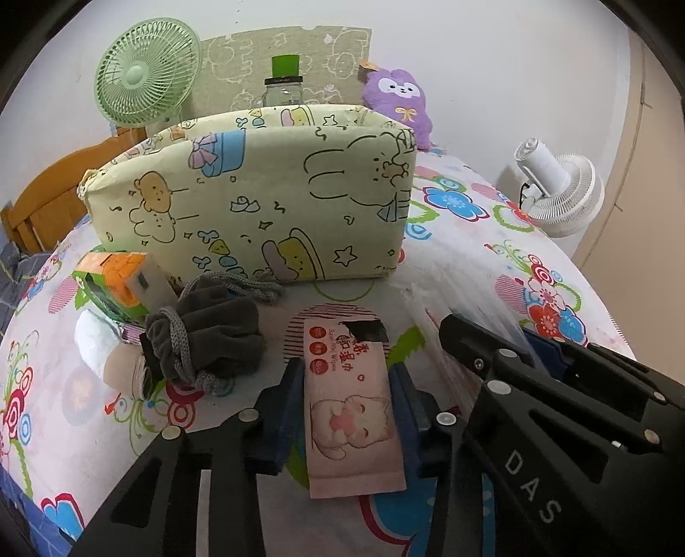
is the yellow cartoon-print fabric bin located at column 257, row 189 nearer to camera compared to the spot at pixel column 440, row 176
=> Yes.
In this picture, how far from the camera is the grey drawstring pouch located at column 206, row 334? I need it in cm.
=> It's roughly 10.4 cm from the lens.
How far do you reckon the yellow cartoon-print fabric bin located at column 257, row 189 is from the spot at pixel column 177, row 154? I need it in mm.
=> approx 45 mm
